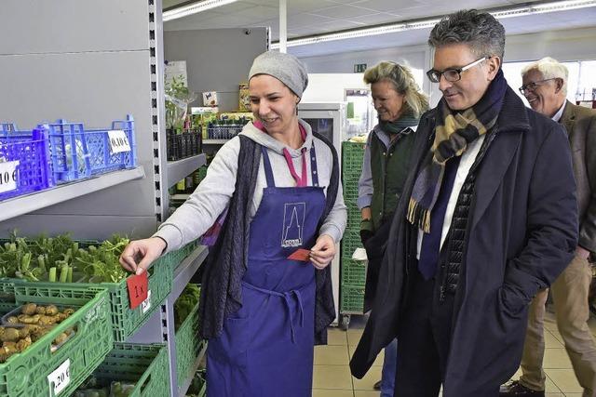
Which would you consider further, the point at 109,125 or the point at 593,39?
the point at 593,39

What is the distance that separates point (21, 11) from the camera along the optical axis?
152cm

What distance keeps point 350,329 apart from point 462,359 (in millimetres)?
2544

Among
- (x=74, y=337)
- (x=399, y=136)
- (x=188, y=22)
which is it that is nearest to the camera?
(x=74, y=337)

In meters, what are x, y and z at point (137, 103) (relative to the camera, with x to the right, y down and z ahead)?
(-0.54, -0.32, 1.54)

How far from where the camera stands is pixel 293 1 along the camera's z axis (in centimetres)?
744

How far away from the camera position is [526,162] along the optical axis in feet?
4.94

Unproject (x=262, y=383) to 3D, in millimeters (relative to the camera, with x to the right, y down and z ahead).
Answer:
(-144, 744, 1827)

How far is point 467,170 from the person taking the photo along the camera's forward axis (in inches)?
63.1

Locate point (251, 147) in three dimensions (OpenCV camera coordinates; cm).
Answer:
(-17, -19, 169)

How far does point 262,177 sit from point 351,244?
2.32m

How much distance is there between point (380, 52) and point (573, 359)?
38.0ft

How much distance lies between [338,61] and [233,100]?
36.5ft

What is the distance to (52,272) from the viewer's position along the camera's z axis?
4.07 ft

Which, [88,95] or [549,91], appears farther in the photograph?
[549,91]

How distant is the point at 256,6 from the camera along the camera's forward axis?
780 cm

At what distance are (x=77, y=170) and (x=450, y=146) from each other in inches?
46.8

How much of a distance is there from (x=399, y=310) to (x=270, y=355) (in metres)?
0.55

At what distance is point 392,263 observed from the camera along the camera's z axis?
6.03ft

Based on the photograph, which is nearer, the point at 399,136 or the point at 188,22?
the point at 399,136

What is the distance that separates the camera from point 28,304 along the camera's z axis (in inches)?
43.8

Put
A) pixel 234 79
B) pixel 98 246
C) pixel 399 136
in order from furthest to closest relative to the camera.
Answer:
pixel 234 79 > pixel 399 136 > pixel 98 246

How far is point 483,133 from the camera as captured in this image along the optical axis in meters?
1.54
